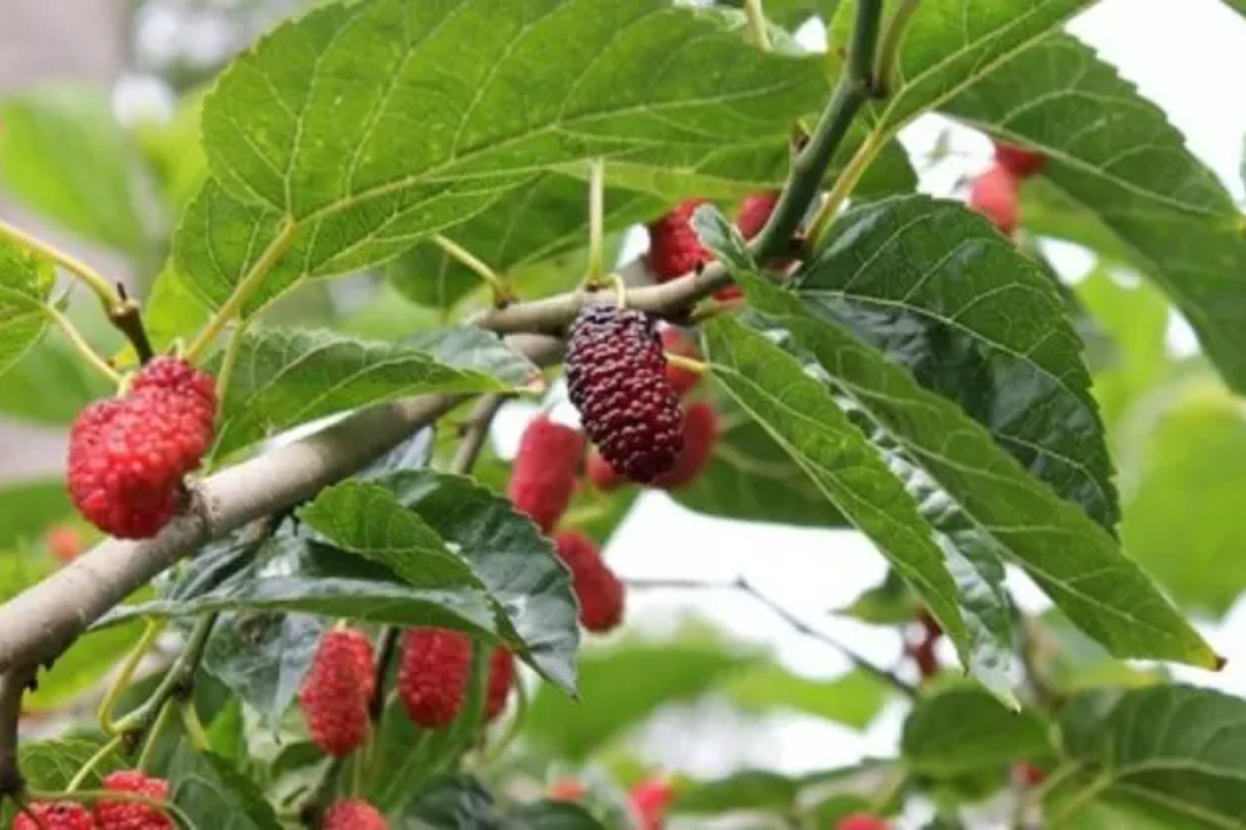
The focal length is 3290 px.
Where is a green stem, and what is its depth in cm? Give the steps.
Position in the image: (242, 292)
Edge pixels: (189, 360), (296, 224)
Apparent span = sqrt((296 - 189)^2 + (360 - 224)^2) = 173 px
Physical span: about 2.2 cm
Depth = focal length * physical span / apparent span = 3290 * 2.2 / 173 = 41.8 cm
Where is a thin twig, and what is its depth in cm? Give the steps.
Position in the image: (786, 618)
Edge pixels: (627, 581), (916, 690)
Apparent span = sqrt((916 - 627)^2 + (690 - 581)^2) = 309 px
Physical span: about 5.8 cm
Depth = focal length * physical span / apparent span = 3290 * 5.8 / 309 = 61.8 cm
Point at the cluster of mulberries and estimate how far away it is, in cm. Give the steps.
Position in the image: (141, 449)
Edge pixels: (95, 525), (192, 366)
Apparent span = sqrt((192 - 95)^2 + (525 - 366)^2) = 186 px
Physical span: about 2.2 cm
Depth = focal length * physical span / apparent span = 3290 * 2.2 / 186 = 38.9 cm
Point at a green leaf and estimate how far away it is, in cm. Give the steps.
Position in the image: (997, 495)
Edge pixels: (746, 278), (1213, 667)
Apparent span = sqrt((1213 - 746)^2 + (667 - 278)^2) = 608 px
Physical span: about 8.1 cm
Depth = focal length * physical span / apparent span = 3290 * 8.1 / 608 = 43.8 cm
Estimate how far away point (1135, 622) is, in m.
0.452
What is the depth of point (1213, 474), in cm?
78.4
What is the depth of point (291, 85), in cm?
39.8
